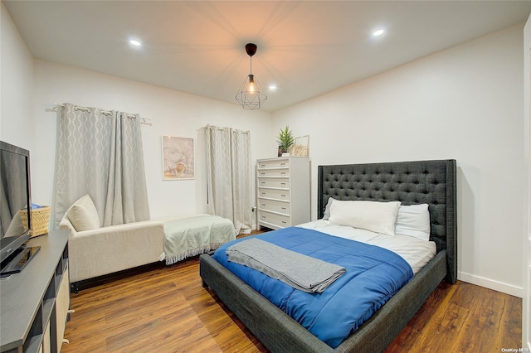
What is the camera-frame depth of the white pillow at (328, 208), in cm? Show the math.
Edges: (331, 197), (324, 219)
Physical size across the view ≈ 34.8 cm
Size in pixels = √((331 − 324)² + (219 − 197)²) = 23 px
Focal length ≈ 220 px
Distance = focal length × physical size ÷ size in pixels = 220 × 34.8 ÷ 23 = 332.9 cm
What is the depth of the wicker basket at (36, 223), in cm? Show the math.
Edges: (32, 207), (32, 237)
Physical size across the view ≈ 24.4 cm
Size in pixels = 237 − 207 = 30 px
Distance = focal length × physical size ÷ size in pixels = 220 × 24.4 ÷ 30 = 178.9 cm
